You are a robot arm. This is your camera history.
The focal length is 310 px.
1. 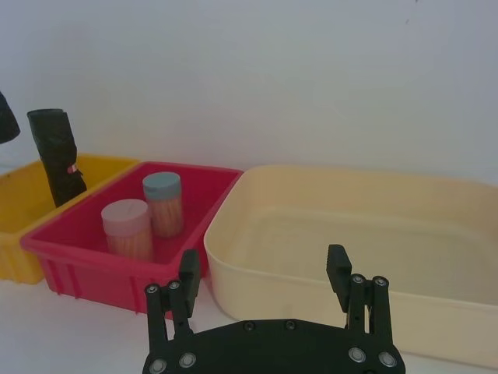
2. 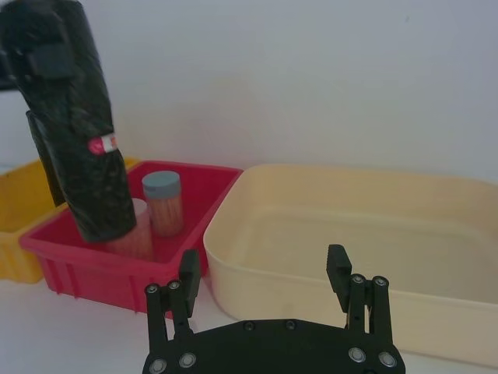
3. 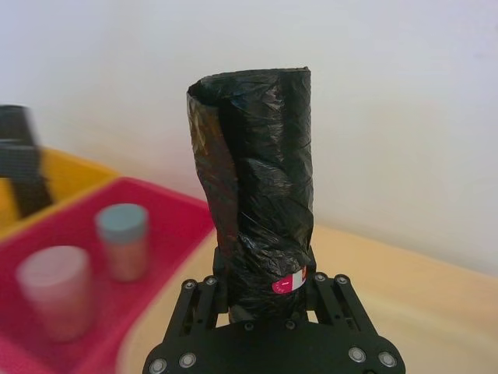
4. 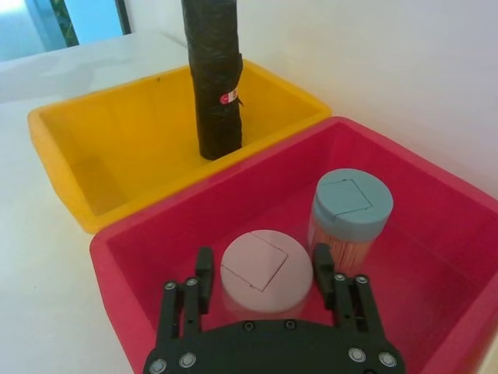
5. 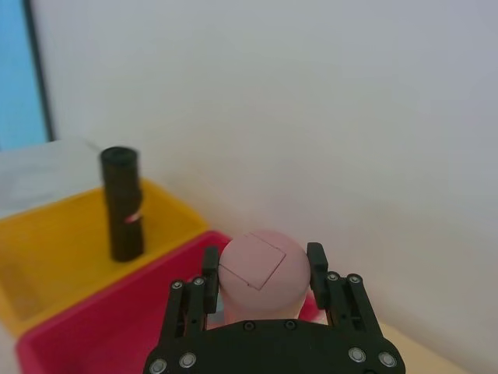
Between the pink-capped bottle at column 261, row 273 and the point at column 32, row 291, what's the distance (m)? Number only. 0.295
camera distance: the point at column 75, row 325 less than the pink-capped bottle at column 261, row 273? no
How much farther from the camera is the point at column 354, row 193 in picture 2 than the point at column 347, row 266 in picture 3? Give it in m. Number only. 0.089
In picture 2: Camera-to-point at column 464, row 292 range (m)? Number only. 0.321
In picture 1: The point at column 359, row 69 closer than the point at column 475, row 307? no
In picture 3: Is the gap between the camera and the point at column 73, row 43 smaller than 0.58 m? yes
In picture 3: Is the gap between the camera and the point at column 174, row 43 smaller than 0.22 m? no
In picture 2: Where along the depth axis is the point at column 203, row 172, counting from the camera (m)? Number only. 0.447
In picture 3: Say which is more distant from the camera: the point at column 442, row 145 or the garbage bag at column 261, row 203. point at column 442, row 145
